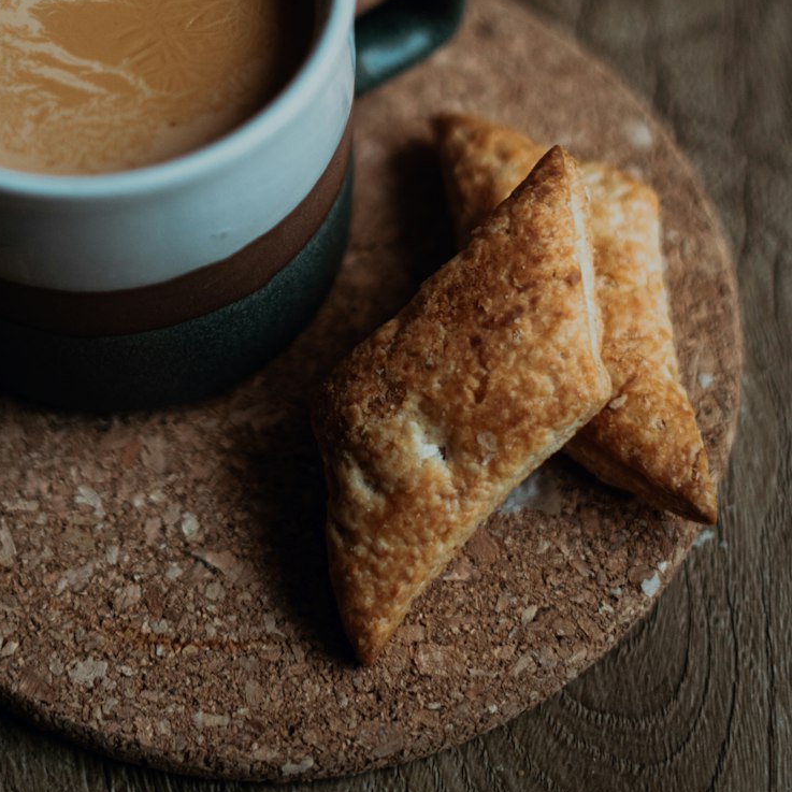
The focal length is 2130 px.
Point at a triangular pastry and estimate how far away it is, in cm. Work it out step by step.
Location: (459, 400)
Edges: (343, 617), (579, 177)
Span in the image = √((579 − 343)² + (617 − 177)²) = 499 px
Real span ≈ 9.4 cm
Depth = focal length × real span / span in the image = 2130 × 9.4 / 499 = 40.1 cm
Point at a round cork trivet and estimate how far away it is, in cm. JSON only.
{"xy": [233, 481], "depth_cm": 42.6}
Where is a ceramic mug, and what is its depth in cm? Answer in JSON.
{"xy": [187, 214], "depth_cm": 38.0}
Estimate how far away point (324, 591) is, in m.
0.411
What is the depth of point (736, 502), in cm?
44.6
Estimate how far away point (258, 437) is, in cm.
43.1
